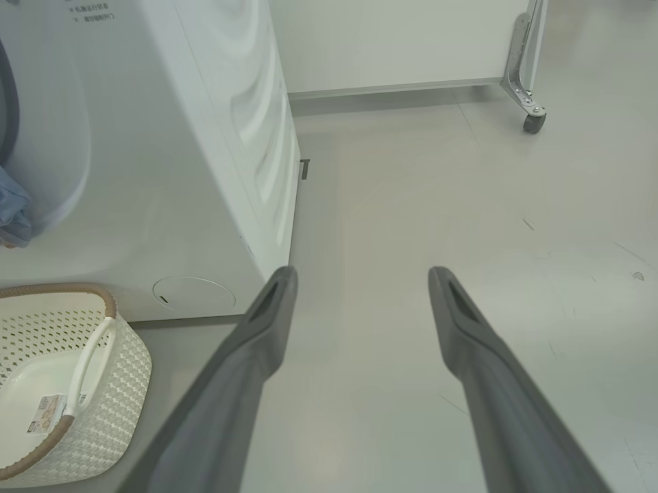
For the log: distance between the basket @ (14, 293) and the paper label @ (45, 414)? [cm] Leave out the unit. 18.1
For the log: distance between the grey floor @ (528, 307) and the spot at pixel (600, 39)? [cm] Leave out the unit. 136.9
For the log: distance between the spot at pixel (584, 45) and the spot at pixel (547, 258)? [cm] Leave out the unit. 115.1
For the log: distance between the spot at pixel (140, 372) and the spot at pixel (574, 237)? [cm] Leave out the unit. 74.9
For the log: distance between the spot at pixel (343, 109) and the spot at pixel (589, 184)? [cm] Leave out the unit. 66.6
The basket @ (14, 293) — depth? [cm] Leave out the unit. 45.3
